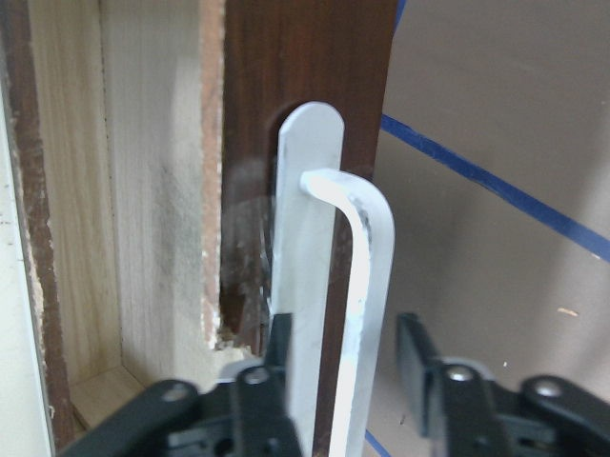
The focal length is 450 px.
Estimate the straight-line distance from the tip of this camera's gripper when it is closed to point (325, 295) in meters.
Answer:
0.018

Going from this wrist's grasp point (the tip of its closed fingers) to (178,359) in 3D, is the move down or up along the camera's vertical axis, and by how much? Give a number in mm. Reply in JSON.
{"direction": "down", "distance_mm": 55}

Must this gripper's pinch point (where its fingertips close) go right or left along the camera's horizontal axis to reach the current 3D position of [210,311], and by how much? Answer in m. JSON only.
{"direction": "left", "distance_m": 0.044}

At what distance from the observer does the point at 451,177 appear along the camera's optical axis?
27.6cm

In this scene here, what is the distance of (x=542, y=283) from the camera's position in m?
0.248

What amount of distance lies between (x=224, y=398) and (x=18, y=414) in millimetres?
210

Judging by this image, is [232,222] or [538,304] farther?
[538,304]

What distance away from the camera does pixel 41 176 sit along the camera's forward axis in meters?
0.210

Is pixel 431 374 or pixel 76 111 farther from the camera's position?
pixel 76 111

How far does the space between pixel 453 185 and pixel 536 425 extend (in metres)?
0.195

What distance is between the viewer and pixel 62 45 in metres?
0.280

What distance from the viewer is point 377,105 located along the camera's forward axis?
0.166 meters

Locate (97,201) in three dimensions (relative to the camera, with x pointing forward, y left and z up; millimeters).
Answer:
(334, 161, 19)

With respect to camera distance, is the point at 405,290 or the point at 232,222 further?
the point at 405,290

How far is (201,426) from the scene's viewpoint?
10.1 centimetres

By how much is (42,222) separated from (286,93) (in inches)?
6.03

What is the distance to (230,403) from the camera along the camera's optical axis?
101mm

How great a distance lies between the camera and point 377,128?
0.560 ft

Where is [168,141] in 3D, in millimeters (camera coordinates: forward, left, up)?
(263, 85, 51)

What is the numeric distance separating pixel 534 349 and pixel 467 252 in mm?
67

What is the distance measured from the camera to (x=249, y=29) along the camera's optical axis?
11.8cm

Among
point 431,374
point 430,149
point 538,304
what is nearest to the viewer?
point 431,374

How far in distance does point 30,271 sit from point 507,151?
0.259 meters

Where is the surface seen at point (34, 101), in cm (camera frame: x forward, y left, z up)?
(19.9, 12.4, 5.6)

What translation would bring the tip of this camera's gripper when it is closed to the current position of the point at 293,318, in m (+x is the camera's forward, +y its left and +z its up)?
(0.002, 0.018, 0.006)

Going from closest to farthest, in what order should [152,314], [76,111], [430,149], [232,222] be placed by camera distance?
1. [232,222]
2. [430,149]
3. [76,111]
4. [152,314]

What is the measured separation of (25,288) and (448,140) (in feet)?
0.817
